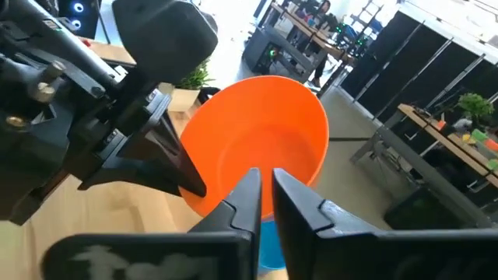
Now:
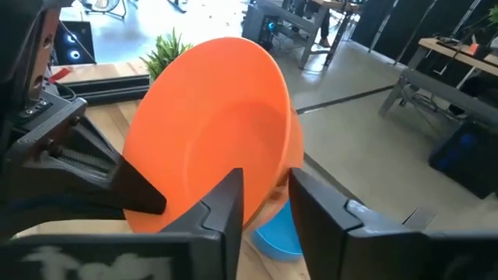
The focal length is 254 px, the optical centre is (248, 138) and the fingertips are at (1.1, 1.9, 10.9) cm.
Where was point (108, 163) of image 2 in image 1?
[175, 149]
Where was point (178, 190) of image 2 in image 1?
[212, 186]
